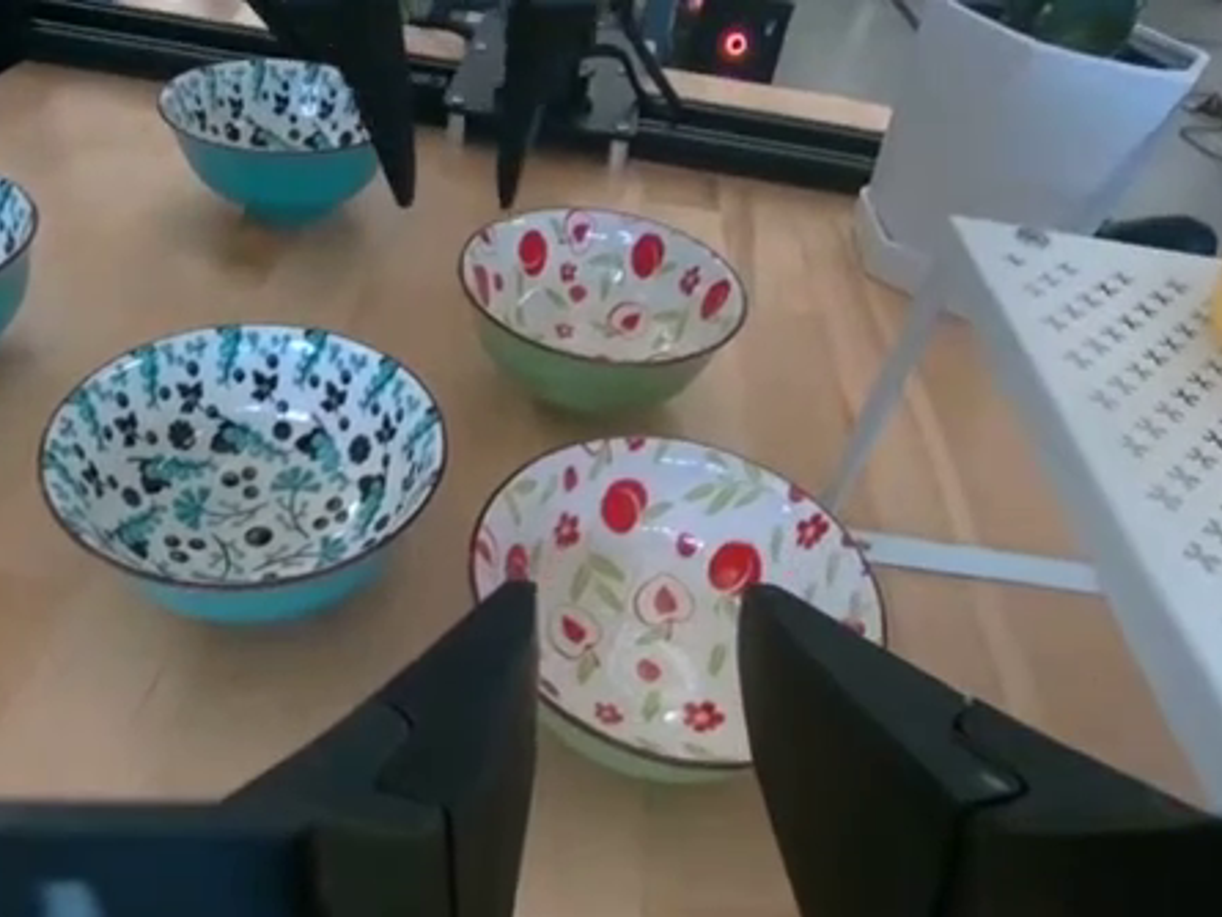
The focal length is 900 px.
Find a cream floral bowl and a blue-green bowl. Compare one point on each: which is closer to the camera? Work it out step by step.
Cream floral bowl: at (611, 300), depth ≈ 47.0 cm
Blue-green bowl: at (262, 113), depth ≈ 53.8 cm
Comparison: 47.0 < 53.8
Closer to the camera: cream floral bowl
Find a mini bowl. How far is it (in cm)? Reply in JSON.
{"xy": [243, 454], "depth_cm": 34.2}
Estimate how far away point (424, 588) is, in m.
0.331
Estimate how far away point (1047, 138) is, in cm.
47.0
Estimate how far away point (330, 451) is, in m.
0.347
